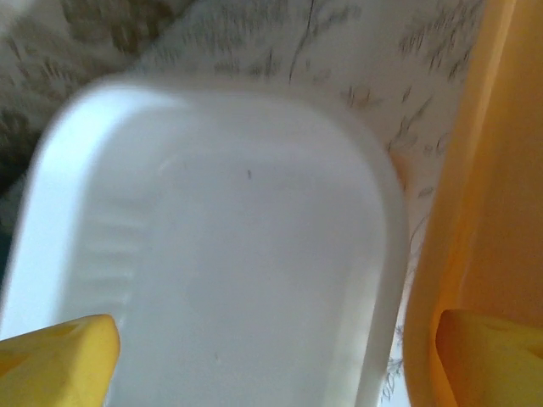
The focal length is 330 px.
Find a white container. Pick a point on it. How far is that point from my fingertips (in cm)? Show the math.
Where the fingertips would meet: at (278, 329), depth ~ 9.3 cm
White container: at (255, 238), depth ~ 17.2 cm
Forward = object depth - fingertip depth = 17.2 - 9.3 = 7.9 cm
Right of the fingertips ~ -1.1 cm
Down from the fingertips ~ -1.7 cm
Total distance = sqrt(forward**2 + right**2 + down**2) = sqrt(7.9**2 + (-1.1)**2 + (-1.7)**2) = 8.2 cm
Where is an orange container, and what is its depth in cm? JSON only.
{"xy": [484, 213], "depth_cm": 13.1}
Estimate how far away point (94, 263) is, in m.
0.184
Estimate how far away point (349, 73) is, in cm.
16.2
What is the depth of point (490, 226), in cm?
13.0
